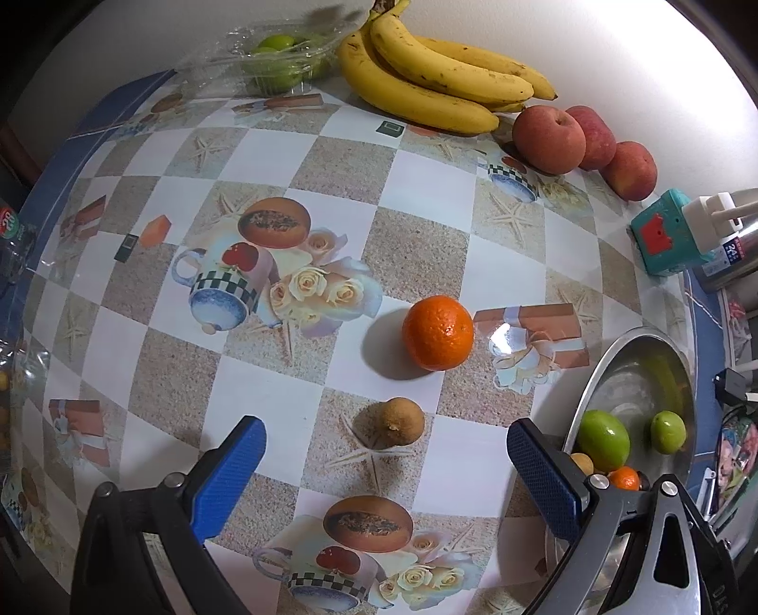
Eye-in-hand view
### Would the small brown fruit at (390, 422) have to move leftward in the image to sit directly above or below the apples at (550, 140)?
no

### Which direction, right or left as seen by the camera, moves the small brown fruit at (390, 422) horizontally farther from the apples at (550, 140)?
left

### Rotating the picture 90 degrees counterclockwise, which would sit farther left, the small brown fruit at (390, 422) or the apples at (550, 140)?
the apples

